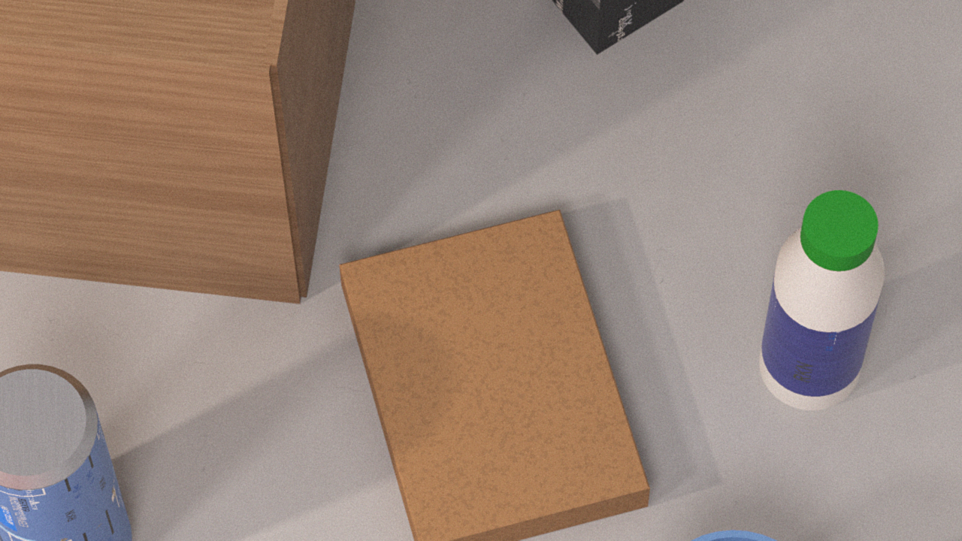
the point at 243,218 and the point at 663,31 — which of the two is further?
the point at 663,31

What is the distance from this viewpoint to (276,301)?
137.6cm

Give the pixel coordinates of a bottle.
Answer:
[823, 303]

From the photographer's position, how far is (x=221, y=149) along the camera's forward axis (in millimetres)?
1251

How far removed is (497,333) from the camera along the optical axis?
134.4 centimetres

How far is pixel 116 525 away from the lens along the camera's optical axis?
1282 millimetres

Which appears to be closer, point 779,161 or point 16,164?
point 16,164

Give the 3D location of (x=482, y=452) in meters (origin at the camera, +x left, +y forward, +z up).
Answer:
(0.000, 1.319, -0.077)

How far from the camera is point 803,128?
1413mm

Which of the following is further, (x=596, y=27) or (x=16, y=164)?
(x=596, y=27)

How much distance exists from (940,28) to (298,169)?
0.327 meters

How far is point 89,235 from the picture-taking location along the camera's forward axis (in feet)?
4.392

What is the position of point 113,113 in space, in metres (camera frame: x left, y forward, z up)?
(0.146, 1.234, 0.062)

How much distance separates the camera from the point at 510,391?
1332mm

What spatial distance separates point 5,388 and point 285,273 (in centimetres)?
17.6

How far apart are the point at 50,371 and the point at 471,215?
251mm

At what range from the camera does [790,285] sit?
49.87 inches

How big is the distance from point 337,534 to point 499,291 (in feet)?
0.417
